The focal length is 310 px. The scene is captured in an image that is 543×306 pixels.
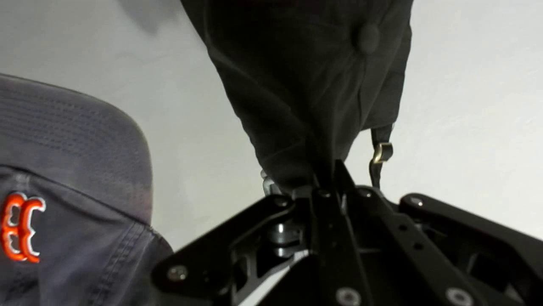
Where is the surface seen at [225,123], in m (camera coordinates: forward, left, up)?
(0.677, 0.106, 0.067)

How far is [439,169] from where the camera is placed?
1.825 ft

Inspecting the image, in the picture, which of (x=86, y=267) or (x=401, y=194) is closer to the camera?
(x=86, y=267)

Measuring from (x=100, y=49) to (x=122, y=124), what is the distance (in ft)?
2.262

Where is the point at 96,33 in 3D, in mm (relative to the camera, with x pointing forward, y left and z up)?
(792, 452, 305)

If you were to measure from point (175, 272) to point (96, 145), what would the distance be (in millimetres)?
176

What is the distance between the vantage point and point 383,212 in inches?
4.31

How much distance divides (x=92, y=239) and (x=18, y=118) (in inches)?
3.89

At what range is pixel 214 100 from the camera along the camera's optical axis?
2.253 ft

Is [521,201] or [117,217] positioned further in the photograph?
[521,201]

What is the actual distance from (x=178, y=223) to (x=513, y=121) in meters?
0.675

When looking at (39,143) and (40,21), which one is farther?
(40,21)

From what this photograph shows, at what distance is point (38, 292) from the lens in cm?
22.8

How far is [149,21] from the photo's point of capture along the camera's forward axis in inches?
29.40

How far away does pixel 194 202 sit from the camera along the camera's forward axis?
2.264 ft

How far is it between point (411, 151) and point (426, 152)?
25 millimetres

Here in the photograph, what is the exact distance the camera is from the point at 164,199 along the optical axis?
711mm

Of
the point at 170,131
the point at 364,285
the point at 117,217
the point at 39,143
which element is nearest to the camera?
the point at 364,285

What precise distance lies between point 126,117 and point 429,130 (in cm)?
51.4

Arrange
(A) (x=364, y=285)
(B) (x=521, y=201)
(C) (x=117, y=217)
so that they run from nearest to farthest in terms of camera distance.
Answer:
(A) (x=364, y=285)
(C) (x=117, y=217)
(B) (x=521, y=201)

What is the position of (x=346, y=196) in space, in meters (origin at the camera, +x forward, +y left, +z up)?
(0.136, -0.032, -0.019)

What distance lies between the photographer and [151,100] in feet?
2.402

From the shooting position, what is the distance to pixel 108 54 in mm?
777
